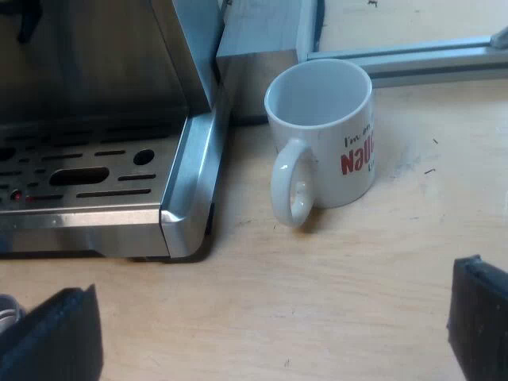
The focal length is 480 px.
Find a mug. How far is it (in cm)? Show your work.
Position in the image: (318, 102)
Opposite edges: (315, 60), (326, 207)
Apparent size = √((326 − 315)² + (207 − 60)²) = 147 px
True size ≈ 12.0 cm
Depth = focal length × true size / apparent size = 480 × 12.0 / 147 = 39.2 cm
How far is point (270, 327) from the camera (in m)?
0.355
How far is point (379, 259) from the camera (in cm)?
37.3
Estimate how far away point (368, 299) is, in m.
0.353
